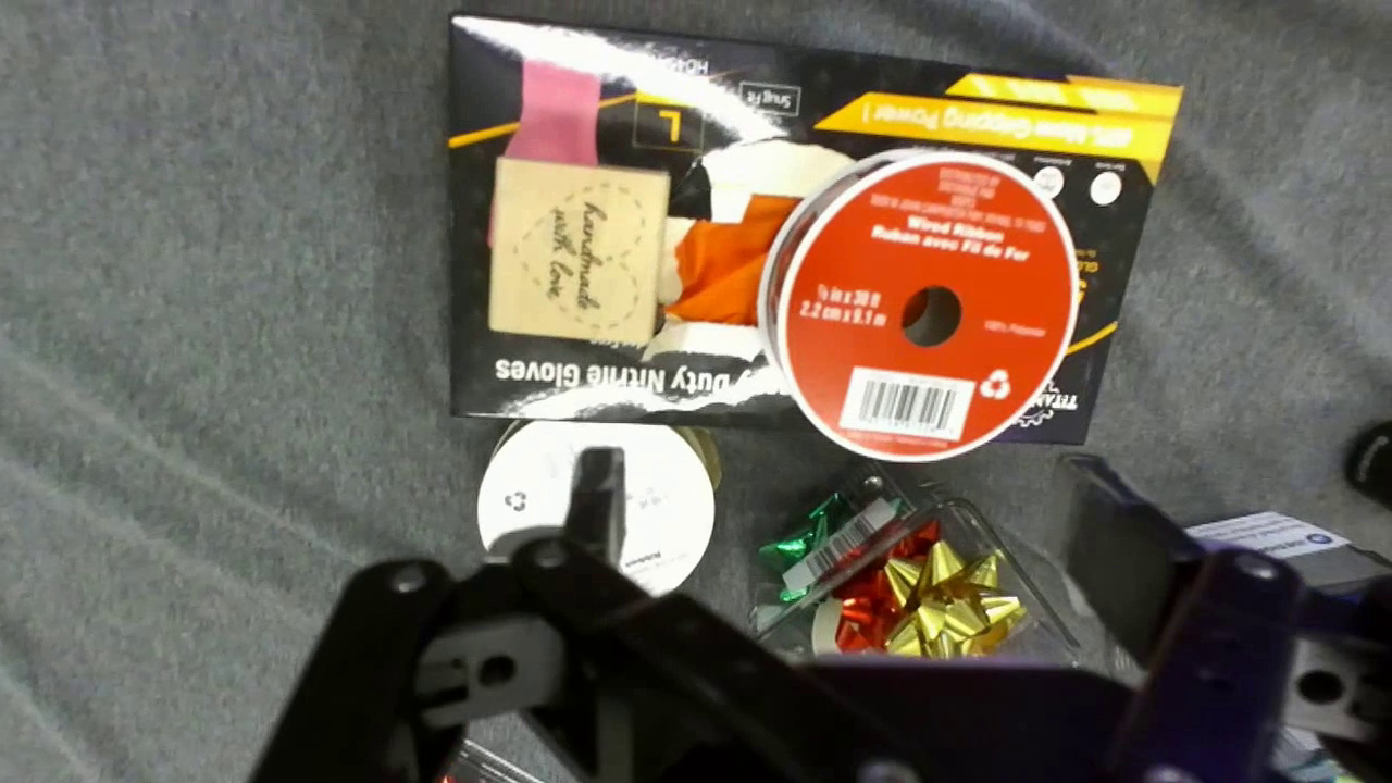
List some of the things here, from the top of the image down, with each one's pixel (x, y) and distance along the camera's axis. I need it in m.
wooden stamp block: [576, 250]; 0.241 m
clear plastic container: [884, 563]; 0.305 m
red gift bow: [870, 610]; 0.302 m

